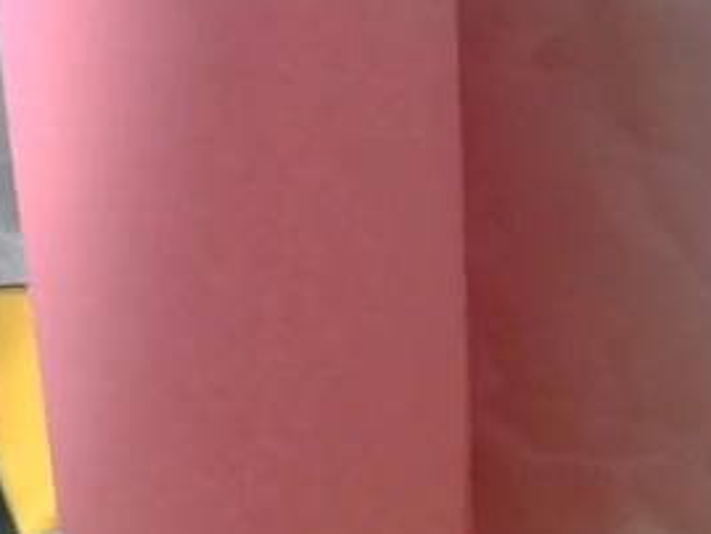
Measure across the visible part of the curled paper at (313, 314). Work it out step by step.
Physical size ≈ 3.4 cm
Endpoints: (37, 327), (467, 307)
Size in pixels = √((467 − 37)² + (327 − 307)²) = 430 px
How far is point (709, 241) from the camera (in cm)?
9.3
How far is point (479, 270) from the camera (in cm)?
12.3
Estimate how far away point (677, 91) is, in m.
0.091
